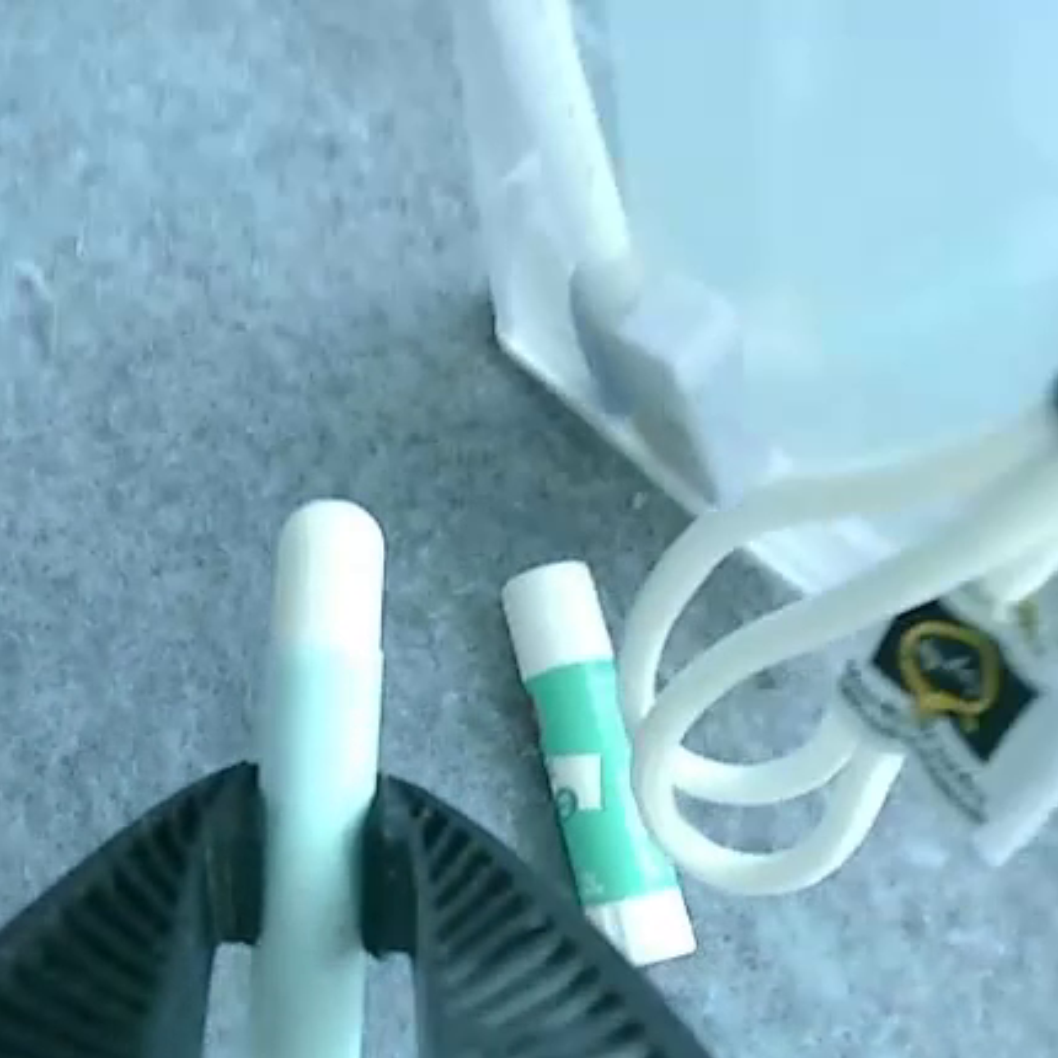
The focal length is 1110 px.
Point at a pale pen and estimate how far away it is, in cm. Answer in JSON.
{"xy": [316, 665], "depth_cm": 11.3}
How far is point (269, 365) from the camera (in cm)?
26.1
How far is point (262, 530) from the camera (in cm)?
24.7
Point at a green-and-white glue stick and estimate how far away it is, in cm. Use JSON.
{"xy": [596, 763], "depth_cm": 22.5}
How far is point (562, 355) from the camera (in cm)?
27.2
